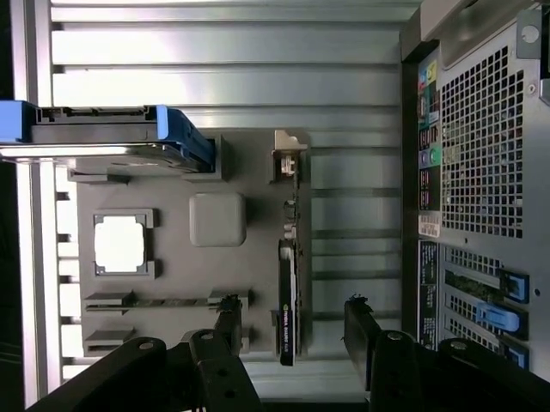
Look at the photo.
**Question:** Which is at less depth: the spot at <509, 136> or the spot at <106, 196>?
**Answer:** Closer: the spot at <509, 136>

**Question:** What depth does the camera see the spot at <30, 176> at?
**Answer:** Maybe 32 centimeters.

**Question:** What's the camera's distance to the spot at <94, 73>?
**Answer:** About 32 centimeters.

